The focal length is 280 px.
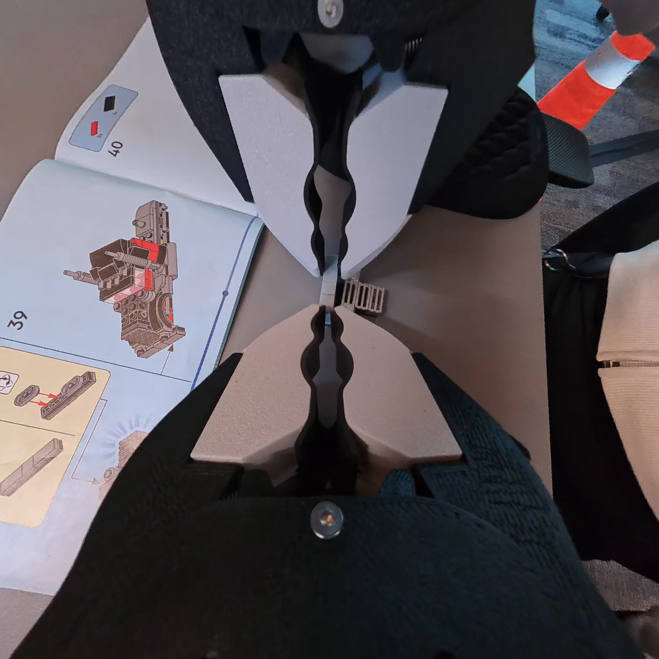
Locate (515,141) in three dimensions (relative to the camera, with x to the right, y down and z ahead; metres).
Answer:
(0.133, -0.134, 0.198)

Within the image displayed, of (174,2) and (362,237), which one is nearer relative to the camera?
(174,2)

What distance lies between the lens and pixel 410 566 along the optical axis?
0.144ft

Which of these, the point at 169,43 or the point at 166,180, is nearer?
the point at 169,43

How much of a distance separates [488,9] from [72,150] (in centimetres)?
21.7

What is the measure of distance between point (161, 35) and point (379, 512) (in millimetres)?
123

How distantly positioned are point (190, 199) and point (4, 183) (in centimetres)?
9.9

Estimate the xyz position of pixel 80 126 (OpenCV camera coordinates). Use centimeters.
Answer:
(-15.2, -12.4, 16.9)

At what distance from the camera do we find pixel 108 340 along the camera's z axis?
5.57 inches

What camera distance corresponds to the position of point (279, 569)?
0.143 feet

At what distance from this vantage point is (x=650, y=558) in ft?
0.76

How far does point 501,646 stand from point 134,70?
30.7cm

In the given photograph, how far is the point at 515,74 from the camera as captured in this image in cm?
7.1

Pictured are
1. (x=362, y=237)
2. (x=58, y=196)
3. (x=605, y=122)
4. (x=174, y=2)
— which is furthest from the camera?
(x=605, y=122)

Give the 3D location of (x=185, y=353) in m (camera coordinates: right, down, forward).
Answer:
(-0.076, 0.013, 0.145)

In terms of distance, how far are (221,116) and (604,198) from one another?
6.175ft

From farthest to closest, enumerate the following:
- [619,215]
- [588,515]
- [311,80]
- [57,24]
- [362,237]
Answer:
1. [619,215]
2. [588,515]
3. [57,24]
4. [362,237]
5. [311,80]

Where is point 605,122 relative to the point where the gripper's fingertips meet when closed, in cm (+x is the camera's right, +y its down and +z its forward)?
(143.4, -106.5, 129.3)

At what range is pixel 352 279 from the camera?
16.4 cm

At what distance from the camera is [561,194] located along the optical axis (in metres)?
1.26

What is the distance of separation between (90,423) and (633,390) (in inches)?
13.15

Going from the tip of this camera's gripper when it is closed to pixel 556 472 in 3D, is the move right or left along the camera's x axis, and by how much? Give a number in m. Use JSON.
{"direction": "right", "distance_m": 0.200}

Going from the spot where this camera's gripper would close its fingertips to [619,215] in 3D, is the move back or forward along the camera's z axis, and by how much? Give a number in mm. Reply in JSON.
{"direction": "forward", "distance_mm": 226}

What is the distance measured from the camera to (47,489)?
122 mm

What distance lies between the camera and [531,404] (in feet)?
0.55

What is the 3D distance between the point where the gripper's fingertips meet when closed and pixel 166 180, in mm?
131

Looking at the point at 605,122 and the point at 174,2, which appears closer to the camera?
the point at 174,2
